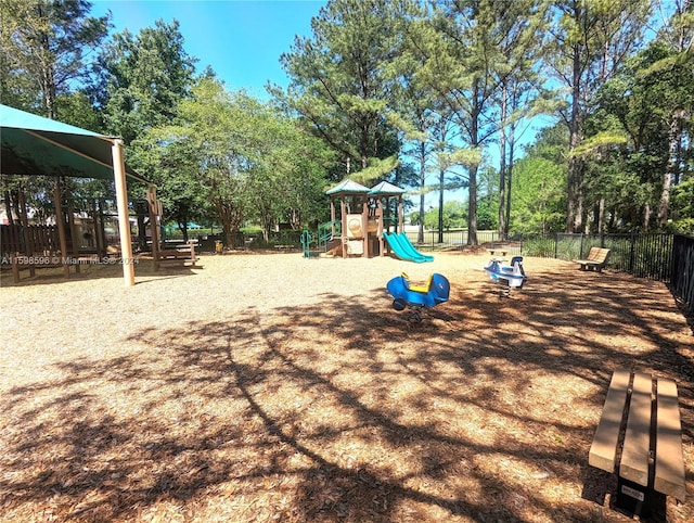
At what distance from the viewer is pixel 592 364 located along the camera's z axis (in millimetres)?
3527

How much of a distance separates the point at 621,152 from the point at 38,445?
71.4 feet

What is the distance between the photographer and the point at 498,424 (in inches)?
98.7

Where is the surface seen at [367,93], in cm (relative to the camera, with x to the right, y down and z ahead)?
(136, -1136, 2258)

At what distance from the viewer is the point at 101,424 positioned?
2588mm

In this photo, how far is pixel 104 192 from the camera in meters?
20.1

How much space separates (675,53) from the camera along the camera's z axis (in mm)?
12586

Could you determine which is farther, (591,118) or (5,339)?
(591,118)

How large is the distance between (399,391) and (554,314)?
3752 millimetres

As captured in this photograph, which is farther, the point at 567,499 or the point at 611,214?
the point at 611,214

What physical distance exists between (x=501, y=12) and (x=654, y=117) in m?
8.61

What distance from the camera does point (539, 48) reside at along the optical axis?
17156mm

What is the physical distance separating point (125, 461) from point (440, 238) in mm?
28669

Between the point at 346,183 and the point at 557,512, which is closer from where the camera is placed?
the point at 557,512

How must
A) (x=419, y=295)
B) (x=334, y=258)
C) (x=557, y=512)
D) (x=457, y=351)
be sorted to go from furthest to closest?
(x=334, y=258)
(x=419, y=295)
(x=457, y=351)
(x=557, y=512)

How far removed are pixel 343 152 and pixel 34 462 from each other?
81.0 ft

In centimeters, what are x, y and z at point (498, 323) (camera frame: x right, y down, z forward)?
(226, 93, 496)

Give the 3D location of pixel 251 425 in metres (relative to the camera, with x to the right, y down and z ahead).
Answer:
(-0.74, 1.26, 2.55)

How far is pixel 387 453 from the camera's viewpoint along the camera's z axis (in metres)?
2.22

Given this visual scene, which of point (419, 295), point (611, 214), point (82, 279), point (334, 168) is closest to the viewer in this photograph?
point (419, 295)

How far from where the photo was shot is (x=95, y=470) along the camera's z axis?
2.11 meters

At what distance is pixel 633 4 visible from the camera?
14297mm

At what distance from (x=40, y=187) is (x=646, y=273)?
27201mm
